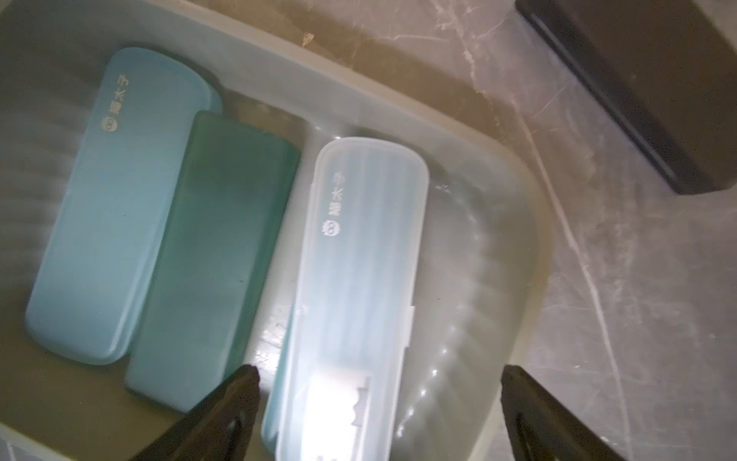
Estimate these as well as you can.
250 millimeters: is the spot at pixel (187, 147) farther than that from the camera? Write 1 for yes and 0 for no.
0
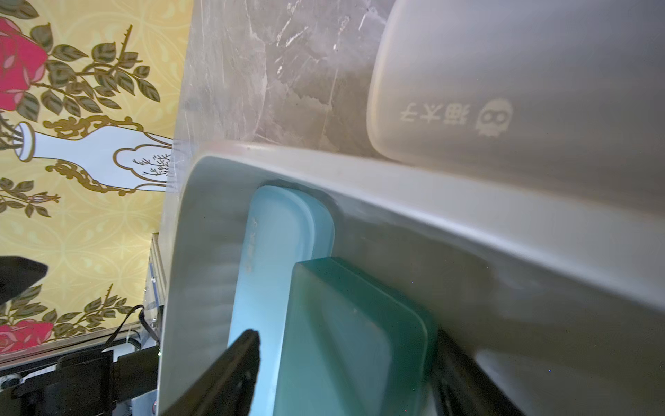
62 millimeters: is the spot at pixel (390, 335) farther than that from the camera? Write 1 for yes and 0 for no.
1
